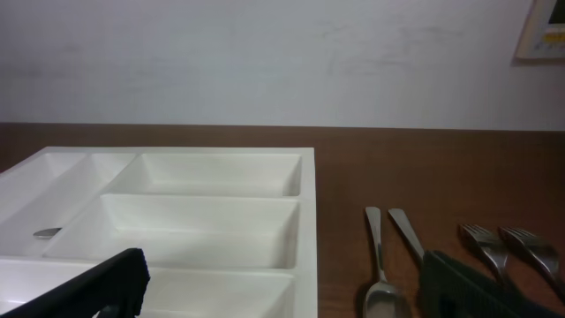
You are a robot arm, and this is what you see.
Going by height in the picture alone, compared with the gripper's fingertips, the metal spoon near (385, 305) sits lower.
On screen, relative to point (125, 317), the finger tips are higher.
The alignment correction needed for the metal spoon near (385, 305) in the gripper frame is 9.5 centimeters to the right and 15.8 centimeters down.
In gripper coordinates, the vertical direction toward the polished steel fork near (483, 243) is down.
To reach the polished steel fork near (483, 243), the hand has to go right.
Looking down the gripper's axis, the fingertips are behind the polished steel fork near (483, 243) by 17.0 centimeters.
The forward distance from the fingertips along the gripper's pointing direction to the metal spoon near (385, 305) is 10.9 centimeters.
